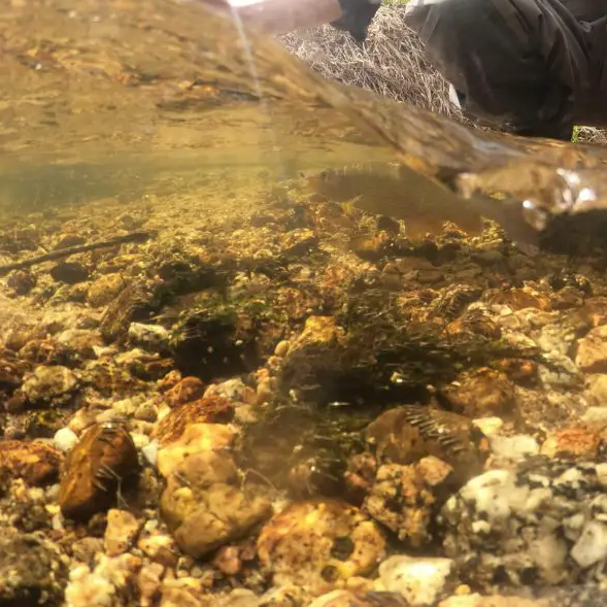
Measured in 3D, the distance from the white stone at (x=416, y=578) to the underwater rock at (x=560, y=524) is 7.6 cm.
Comparing the point at (x=443, y=303) with the white stone at (x=416, y=578), the object at greater depth is the point at (x=443, y=303).
Measured from the camera, the point at (x=254, y=526) is 38.3 cm away.
Going straight from the point at (x=549, y=360) to the orange-brown rock at (x=319, y=544) covers 20.2 cm.
Relative to the camera, the point at (x=549, y=360) is deeper than the orange-brown rock at (x=319, y=544) by 11.3 cm.
Of the point at (x=277, y=438) and the underwater rock at (x=560, y=524), the camera is farther from the point at (x=277, y=438).
